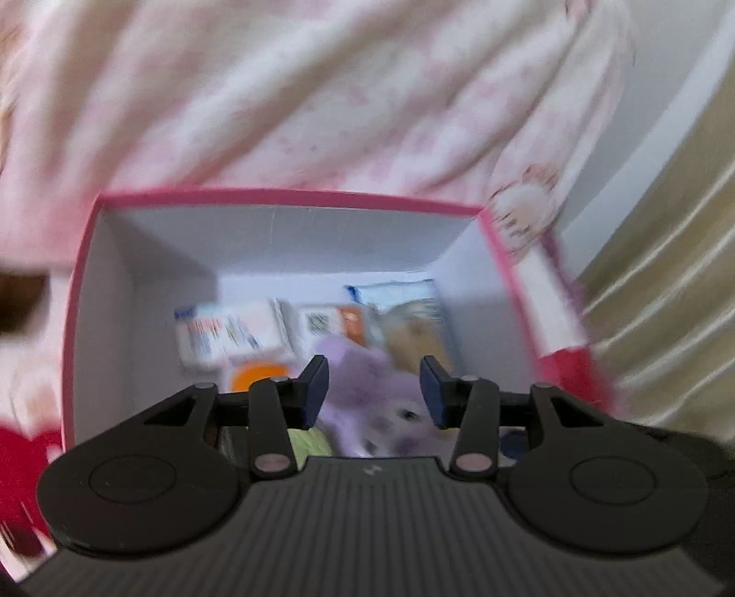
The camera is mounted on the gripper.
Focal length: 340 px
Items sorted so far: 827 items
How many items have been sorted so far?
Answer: 827 items
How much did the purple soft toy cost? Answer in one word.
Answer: Unknown
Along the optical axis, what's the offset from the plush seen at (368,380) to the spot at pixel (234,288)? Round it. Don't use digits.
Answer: seven centimetres
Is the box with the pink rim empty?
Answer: No, there are several things inside it.
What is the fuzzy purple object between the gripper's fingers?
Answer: A plush toy
